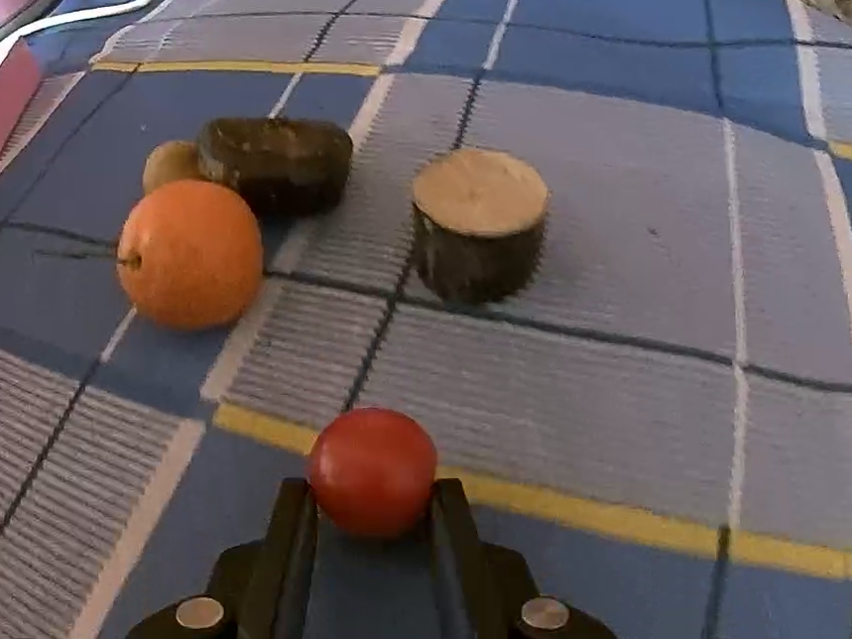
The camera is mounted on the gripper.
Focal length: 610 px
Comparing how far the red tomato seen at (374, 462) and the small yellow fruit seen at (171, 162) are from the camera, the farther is the small yellow fruit.
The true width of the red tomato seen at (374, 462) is 1 inch.
